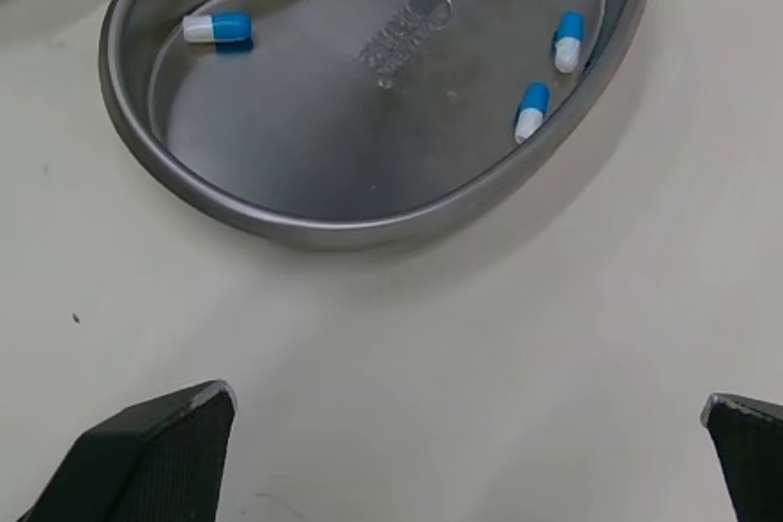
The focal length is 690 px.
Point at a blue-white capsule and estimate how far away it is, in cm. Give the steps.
Position in the image: (230, 27)
Endpoints: (182, 28), (251, 28)
Size in the image = 251 - 182 = 69 px
Real size ≈ 1.9 cm
Distance = focal length × real size / size in the image = 690 × 1.9 / 69 = 19.0 cm
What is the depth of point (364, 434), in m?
0.18
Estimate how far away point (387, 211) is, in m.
0.19
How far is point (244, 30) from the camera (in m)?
0.20
